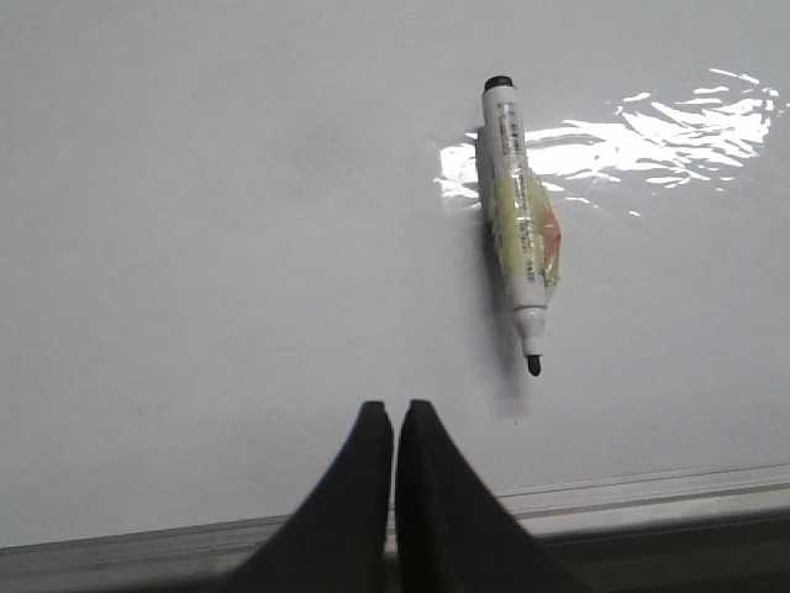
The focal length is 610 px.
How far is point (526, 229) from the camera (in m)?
0.242
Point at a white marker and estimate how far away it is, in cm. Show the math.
Position in the image: (519, 227)
Endpoints: (487, 233), (555, 216)
Apparent size = sqrt((555 - 487)^2 + (233 - 216)^2) = 70 px
True size ≈ 3.0 cm
Depth = focal length * true size / apparent size = 610 * 3.0 / 70 = 26.1 cm
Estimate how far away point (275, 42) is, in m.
0.305
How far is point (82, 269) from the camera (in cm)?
27.0
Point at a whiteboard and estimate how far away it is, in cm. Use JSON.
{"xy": [187, 247], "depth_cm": 27.2}
